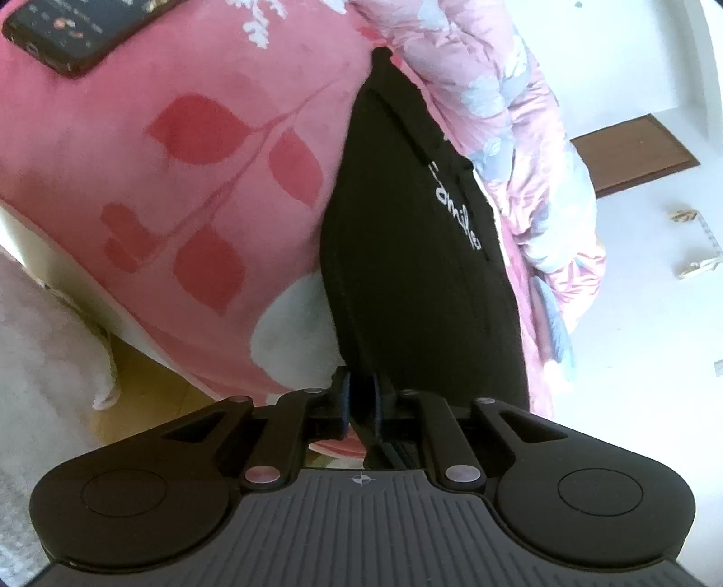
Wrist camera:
Please tell me whether the spot at (198, 142) or the spot at (316, 331) is farther from the camera. The spot at (316, 331)
How much further from the lens than the spot at (585, 414) is the spot at (559, 63)? (in centimeters) ~47.7 cm
Camera-to-spot at (175, 39) range? (in centimeters) ~12.6 cm
what's the real distance the spot at (198, 142) to the spot at (316, 331)
(in centimeters) ~13.0 cm
Find out if the spot at (274, 443) is farther than 20 cm from the camera
Yes or no? No
Depth reading at the spot at (237, 80)? (in centimeters) ~16.0 cm
